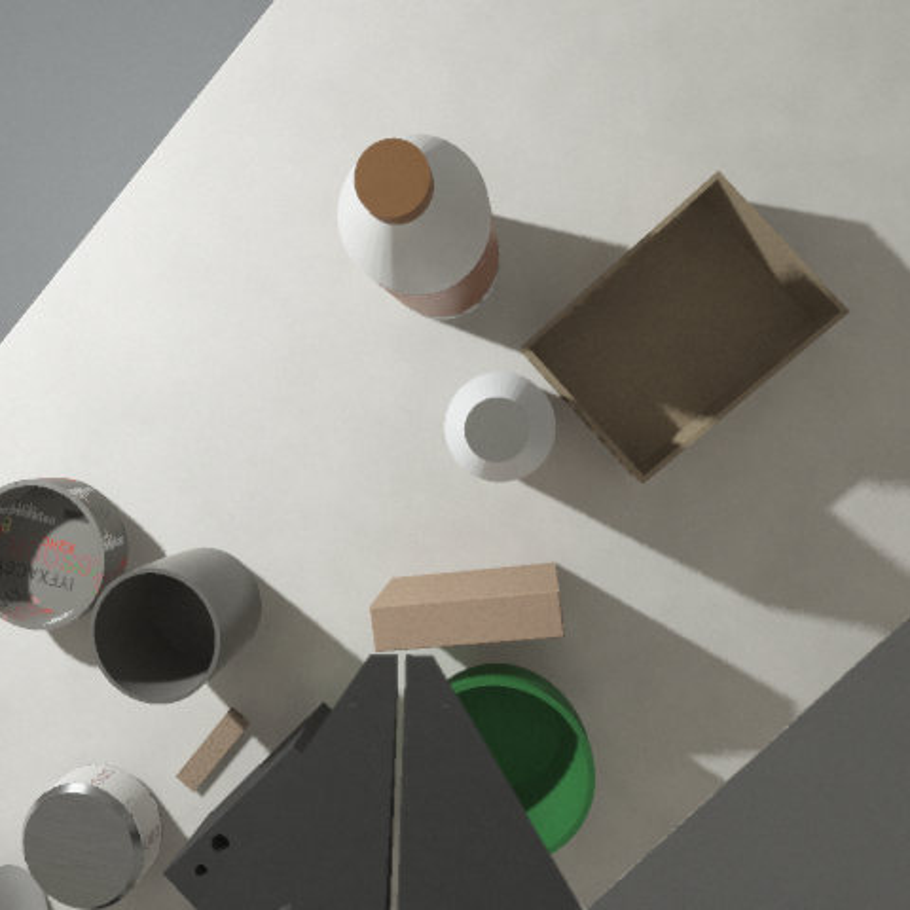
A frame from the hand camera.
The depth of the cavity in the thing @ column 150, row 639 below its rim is 70 millimetres.
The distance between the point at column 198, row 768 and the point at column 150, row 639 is 95 millimetres.
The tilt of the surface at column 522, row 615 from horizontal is 0 deg.
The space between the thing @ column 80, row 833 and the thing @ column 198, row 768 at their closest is 22 millimetres.
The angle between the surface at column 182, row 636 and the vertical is 89 deg.
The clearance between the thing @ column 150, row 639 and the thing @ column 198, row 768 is 32 millimetres.
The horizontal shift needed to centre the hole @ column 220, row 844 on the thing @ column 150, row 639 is 128 millimetres.
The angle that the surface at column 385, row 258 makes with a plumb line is 31 deg.
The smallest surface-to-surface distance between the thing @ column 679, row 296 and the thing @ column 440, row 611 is 70 millimetres.
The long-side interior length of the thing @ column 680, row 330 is 131 millimetres.
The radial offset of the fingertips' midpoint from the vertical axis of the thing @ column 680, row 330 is 124 millimetres.
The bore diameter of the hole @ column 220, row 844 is 11 millimetres.
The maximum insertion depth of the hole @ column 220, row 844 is 12 millimetres.
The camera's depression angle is 84 deg.
